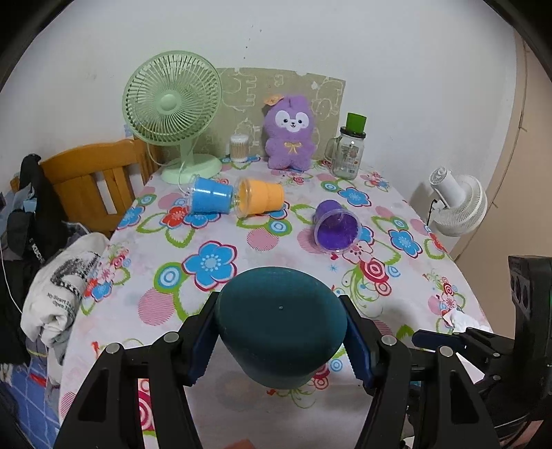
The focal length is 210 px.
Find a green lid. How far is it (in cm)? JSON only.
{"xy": [355, 120], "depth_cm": 46.3}
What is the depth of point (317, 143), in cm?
63.2
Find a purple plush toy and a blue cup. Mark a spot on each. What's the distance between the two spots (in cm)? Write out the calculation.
Purple plush toy: at (288, 122), depth ≈ 50.3 cm
Blue cup: at (209, 197), depth ≈ 36.3 cm
Difference in the image plane ≈ 28.1 cm
Depth difference = 50.3 - 36.3 = 14.0 cm
Straight-line distance = sqrt(difference in the image plane^2 + depth difference^2) = sqrt(28.1^2 + 14.0^2) = 31.4 cm
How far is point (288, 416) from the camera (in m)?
0.16
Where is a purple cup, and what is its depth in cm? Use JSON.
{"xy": [338, 228], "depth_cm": 38.1}
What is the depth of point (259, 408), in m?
0.17
